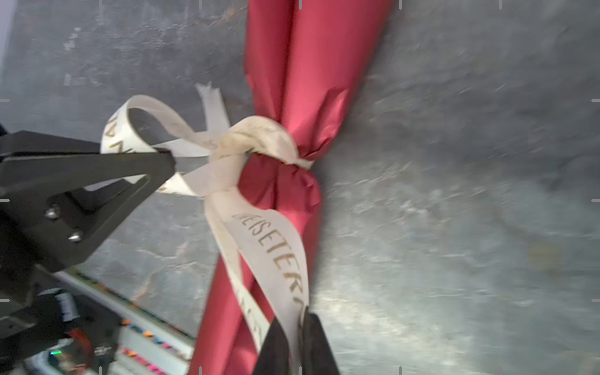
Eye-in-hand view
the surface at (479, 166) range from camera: 25.0 centimeters
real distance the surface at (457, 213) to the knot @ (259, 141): 17.6 centimeters
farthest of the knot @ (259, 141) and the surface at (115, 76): the surface at (115, 76)
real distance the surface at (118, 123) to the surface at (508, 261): 29.7 centimeters
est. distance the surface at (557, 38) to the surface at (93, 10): 54.0 centimeters
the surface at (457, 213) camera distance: 25.6 centimeters
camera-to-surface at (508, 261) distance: 24.5 centimeters
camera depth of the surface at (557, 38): 23.1 centimeters
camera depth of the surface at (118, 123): 16.8 centimeters
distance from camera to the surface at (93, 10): 39.5 centimeters
